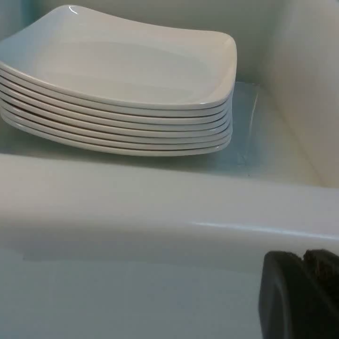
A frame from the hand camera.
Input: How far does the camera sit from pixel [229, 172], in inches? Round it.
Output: I'd estimate 17 inches.
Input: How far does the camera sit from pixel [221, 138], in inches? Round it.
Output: I'd estimate 16 inches.
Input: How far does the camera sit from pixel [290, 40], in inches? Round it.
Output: I'd estimate 22 inches.
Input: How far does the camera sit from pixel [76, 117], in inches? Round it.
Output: I'd estimate 14 inches.
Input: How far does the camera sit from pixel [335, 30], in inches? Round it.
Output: I'd estimate 18 inches.
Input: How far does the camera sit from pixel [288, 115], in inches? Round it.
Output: I'd estimate 21 inches.
